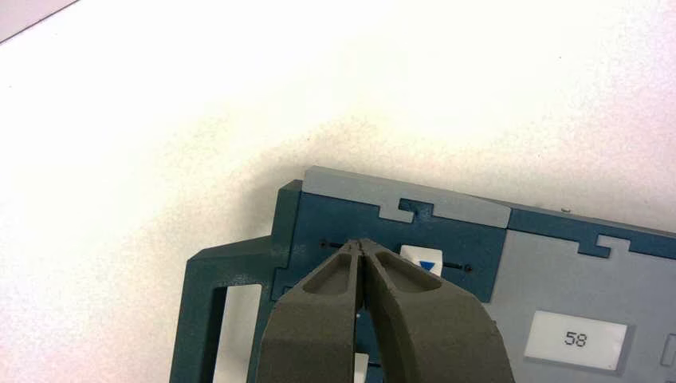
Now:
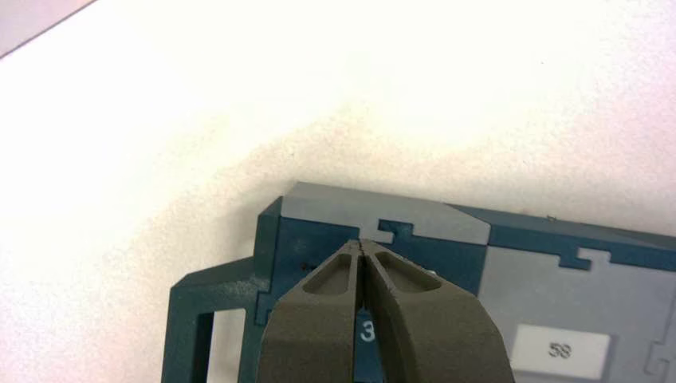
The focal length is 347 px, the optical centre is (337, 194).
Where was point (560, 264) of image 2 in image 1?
[578, 251]
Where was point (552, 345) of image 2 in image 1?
[568, 333]
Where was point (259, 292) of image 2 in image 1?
[276, 267]
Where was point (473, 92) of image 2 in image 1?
[491, 84]
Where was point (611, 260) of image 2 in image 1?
[631, 249]
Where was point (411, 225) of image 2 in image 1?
[432, 205]
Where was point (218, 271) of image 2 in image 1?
[234, 247]
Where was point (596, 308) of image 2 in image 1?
[614, 297]
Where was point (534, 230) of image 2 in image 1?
[554, 216]
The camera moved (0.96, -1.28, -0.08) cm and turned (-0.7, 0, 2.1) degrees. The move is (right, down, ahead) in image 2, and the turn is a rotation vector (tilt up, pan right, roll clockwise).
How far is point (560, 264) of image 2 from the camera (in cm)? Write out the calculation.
Same point in image 1: (578, 251)
Lens distortion: small
With the camera's turn undone = (578, 251) rotated by (0.7, 0, -2.1) degrees = (579, 238)
Disparity in y = 238 - 264 = -26 px
Pixels from centre = 238 - 194 = 44 px
Depth = (focal length * move down - pixels from centre * move ahead) / disparity = (347 * (-1.28) - 44 * (-0.08)) / (-26) = (-444.16 - (-3.52)) / (-26) = -440.64 / (-26) = 16.9 cm
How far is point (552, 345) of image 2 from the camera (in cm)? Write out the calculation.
Same point in image 1: (568, 333)
Lens distortion: small
With the camera's turn undone = (568, 333) rotated by (0.7, 0, -2.1) degrees = (572, 320)
Disparity in y = 320 - 345 = -25 px
Pixels from centre = 320 - 194 = 126 px
Depth = (focal length * move down - pixels from centre * move ahead) / disparity = (347 * (-1.28) - 126 * (-0.08)) / (-25) = (-444.16 - (-10.08)) / (-25) = -434.08 / (-25) = 17.4 cm
